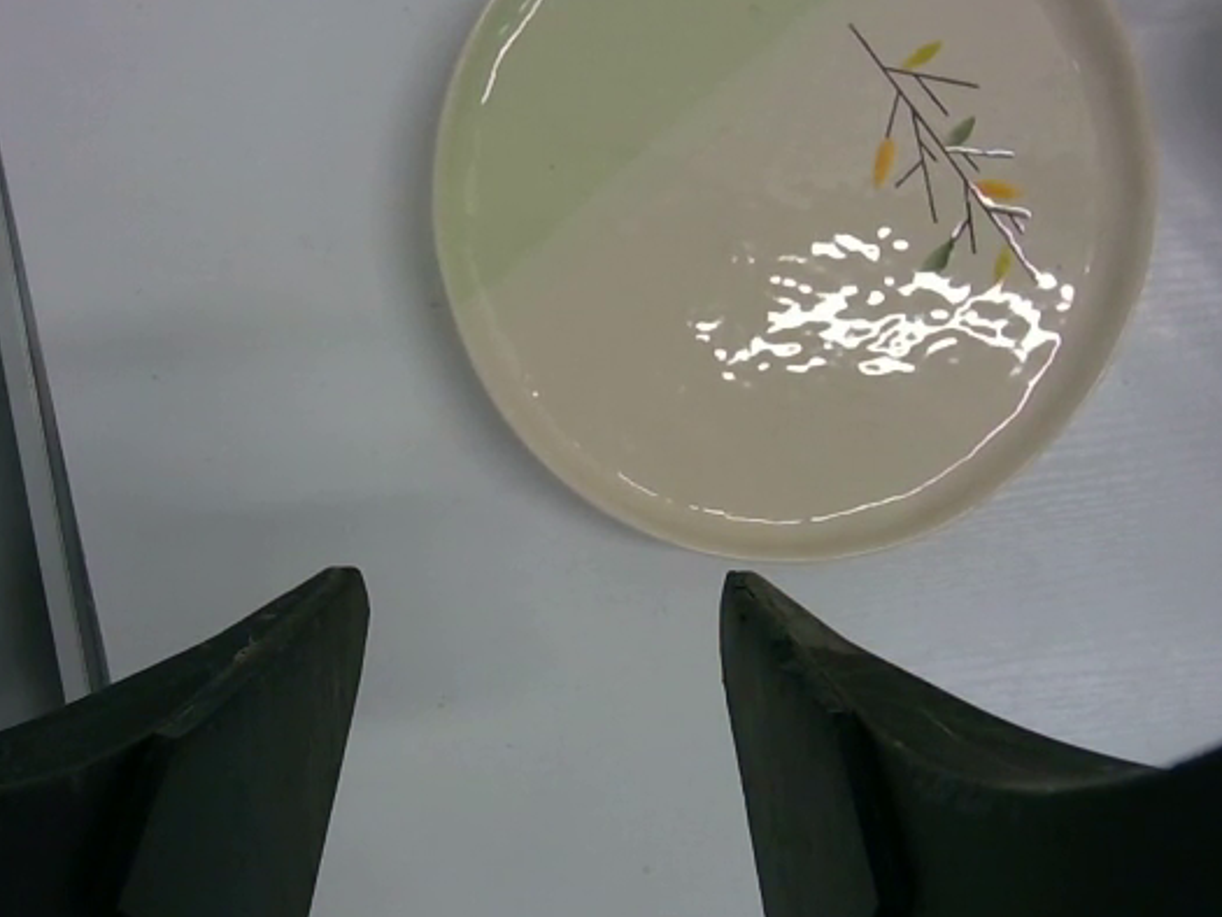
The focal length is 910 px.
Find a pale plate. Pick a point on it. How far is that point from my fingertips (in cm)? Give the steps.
Where the fingertips would meet: at (538, 590), depth ≈ 14.9 cm
Pale plate: at (783, 336), depth ≈ 27.2 cm
Ahead = object depth − fingertip depth = 27.2 − 14.9 = 12.3 cm
Right of the fingertips ≈ 6.8 cm
Down from the fingertips ≈ -6.2 cm
Total distance = √(ahead² + right² + down²) = √(12.3² + 6.8² + (-6.2)²) = 15.4 cm
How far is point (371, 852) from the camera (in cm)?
31.3
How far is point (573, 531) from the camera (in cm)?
29.6
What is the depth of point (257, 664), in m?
0.10
